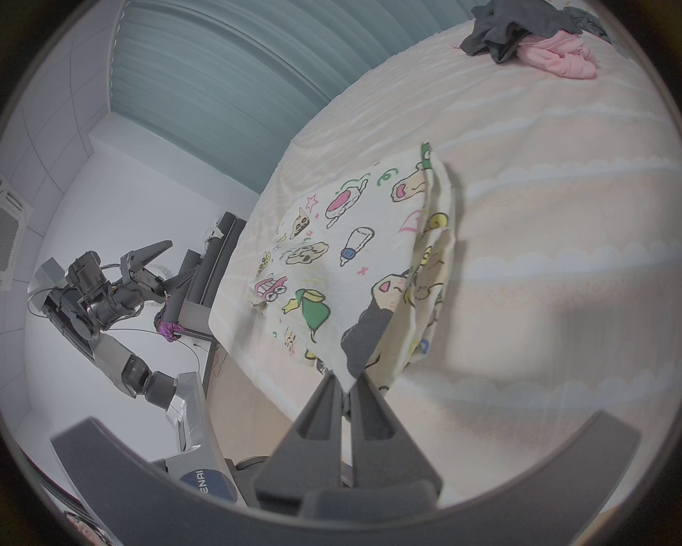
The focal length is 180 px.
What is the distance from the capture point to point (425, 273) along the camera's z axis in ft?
0.372

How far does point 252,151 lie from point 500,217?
2.252 m

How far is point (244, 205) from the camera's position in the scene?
2.181m

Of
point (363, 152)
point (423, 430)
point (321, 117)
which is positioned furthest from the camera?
point (321, 117)

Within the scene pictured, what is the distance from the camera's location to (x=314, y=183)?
1.287 feet

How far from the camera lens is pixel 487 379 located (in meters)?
0.078

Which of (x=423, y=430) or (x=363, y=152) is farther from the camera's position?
(x=363, y=152)

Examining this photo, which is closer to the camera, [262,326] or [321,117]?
[262,326]

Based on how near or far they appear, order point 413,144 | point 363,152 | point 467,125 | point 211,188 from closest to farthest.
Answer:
point 467,125, point 413,144, point 363,152, point 211,188

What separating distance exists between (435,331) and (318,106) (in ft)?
5.702

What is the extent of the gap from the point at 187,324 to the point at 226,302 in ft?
6.683

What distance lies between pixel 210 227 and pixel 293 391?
2.500 m

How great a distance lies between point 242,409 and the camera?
1.165 meters

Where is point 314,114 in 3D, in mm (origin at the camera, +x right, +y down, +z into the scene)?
(-213, -1313, 1218)

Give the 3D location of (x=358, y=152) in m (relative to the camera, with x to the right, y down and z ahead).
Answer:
(0.033, -0.221, 0.299)

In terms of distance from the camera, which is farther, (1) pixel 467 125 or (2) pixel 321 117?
(2) pixel 321 117

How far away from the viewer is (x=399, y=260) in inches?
4.35

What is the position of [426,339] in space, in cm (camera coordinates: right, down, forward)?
(5.2, 4.0, 10.3)

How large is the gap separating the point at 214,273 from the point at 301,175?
6.581 ft

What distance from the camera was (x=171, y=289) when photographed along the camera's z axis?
25.2cm

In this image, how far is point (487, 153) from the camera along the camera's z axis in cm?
12.2

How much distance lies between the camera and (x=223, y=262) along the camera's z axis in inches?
78.60

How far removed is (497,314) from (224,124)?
7.499 feet
